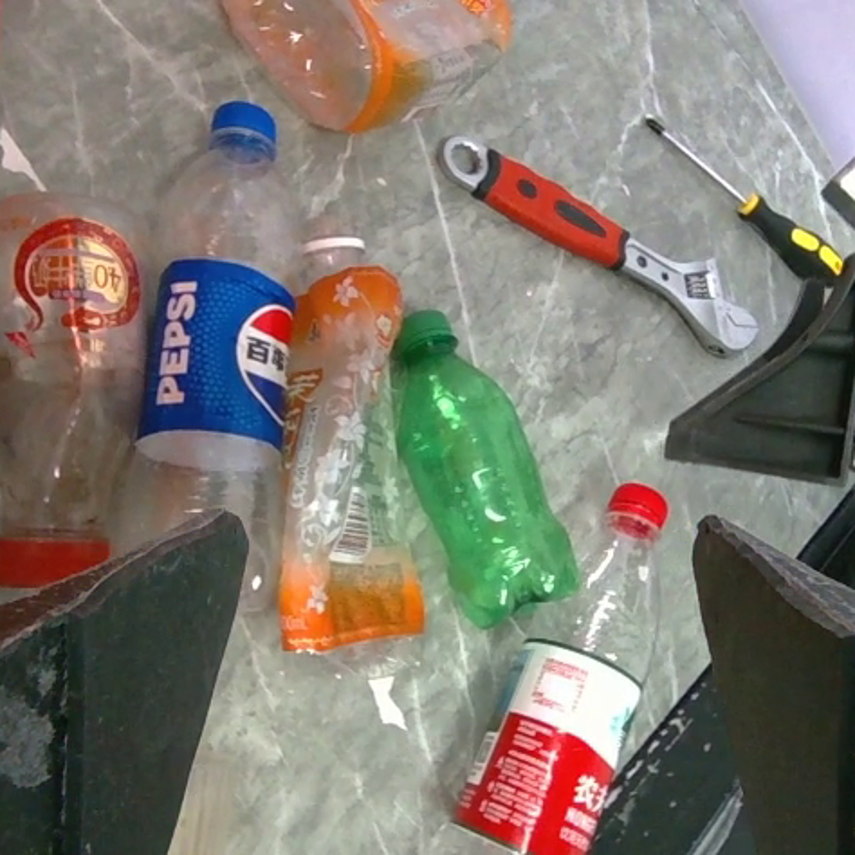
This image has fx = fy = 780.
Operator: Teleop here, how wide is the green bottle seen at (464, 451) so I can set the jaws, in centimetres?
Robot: Close to 5.7 centimetres.
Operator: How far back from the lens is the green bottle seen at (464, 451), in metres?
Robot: That's 0.366 metres.
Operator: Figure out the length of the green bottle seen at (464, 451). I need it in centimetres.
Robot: Looks like 15.6 centimetres.
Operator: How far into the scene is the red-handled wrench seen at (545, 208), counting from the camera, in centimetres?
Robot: It's roughly 47.9 centimetres from the lens.
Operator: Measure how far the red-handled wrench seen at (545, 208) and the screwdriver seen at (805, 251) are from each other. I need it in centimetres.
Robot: approx 24.1 centimetres
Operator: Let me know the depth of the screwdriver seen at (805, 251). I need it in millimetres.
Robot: Around 600 millimetres.
